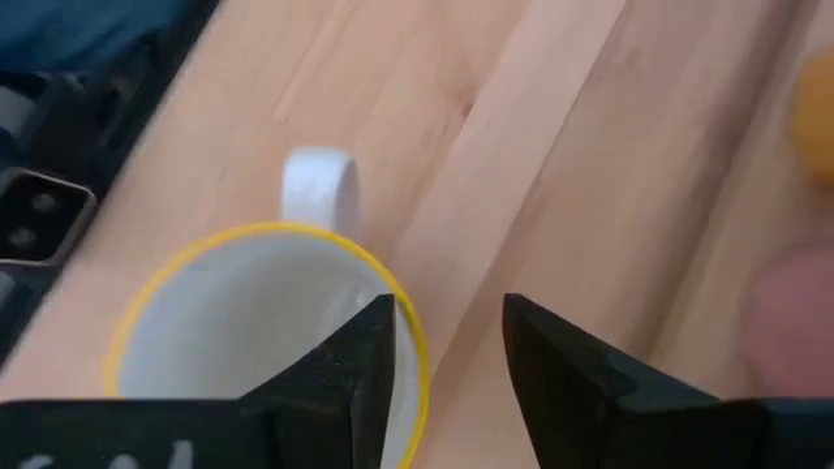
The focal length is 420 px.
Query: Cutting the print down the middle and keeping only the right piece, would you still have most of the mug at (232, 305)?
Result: No.
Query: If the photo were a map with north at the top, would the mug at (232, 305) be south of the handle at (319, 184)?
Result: Yes.
